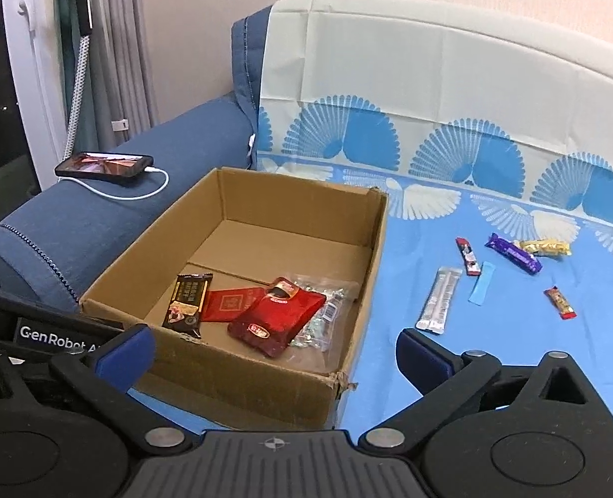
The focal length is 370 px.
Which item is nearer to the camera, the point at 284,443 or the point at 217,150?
the point at 284,443

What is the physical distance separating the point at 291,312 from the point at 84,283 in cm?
25.9

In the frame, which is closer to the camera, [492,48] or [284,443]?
[284,443]

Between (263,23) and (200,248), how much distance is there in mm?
549

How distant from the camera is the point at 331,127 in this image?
0.807 metres

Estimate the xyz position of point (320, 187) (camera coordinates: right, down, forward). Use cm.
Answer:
(2.2, -9.3, 56.6)

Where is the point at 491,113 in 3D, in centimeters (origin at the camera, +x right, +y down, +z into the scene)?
(40.4, -28.6, 69.6)

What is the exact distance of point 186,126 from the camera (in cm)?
70.2

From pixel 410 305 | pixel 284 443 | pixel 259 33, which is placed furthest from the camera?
pixel 259 33

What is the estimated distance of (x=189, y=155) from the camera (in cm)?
62.8

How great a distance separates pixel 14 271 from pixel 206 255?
29.1 cm

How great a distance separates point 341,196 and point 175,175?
26.9 cm

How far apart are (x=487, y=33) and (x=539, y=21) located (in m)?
0.143

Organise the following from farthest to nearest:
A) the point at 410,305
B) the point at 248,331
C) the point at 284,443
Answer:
the point at 410,305 → the point at 248,331 → the point at 284,443

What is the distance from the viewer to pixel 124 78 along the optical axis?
94.6 centimetres

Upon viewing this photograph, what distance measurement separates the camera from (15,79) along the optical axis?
31.63 inches

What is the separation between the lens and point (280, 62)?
76.5 centimetres

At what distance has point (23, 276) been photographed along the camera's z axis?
33.6cm

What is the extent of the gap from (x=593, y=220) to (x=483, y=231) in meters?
0.341

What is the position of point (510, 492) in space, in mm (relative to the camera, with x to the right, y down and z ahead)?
(31, 36, 41)

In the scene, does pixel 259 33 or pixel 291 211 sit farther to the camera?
pixel 259 33

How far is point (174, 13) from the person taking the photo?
0.932 metres

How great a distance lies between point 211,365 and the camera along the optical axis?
32.2cm
